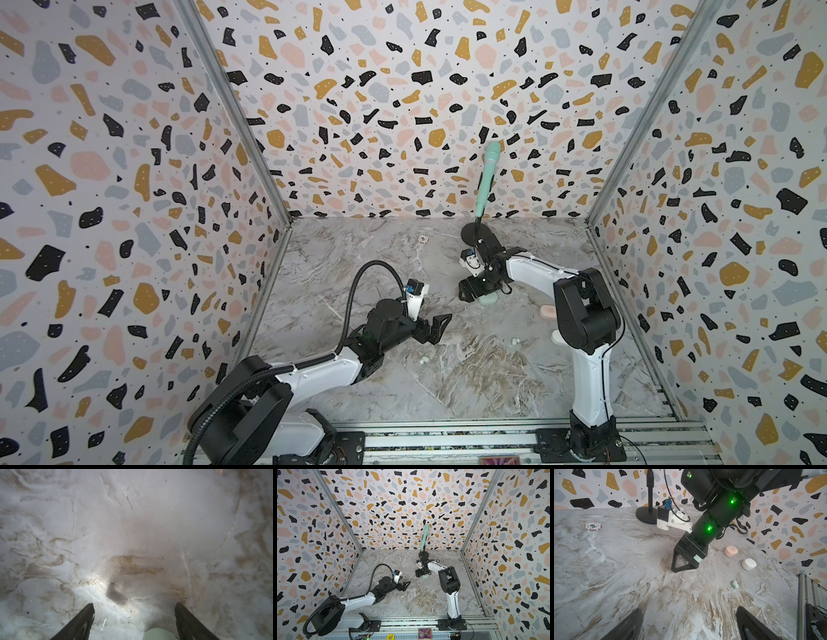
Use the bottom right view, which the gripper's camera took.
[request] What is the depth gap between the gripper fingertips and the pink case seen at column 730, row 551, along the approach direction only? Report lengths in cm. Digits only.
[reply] 29.9
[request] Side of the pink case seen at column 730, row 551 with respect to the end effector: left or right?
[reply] right
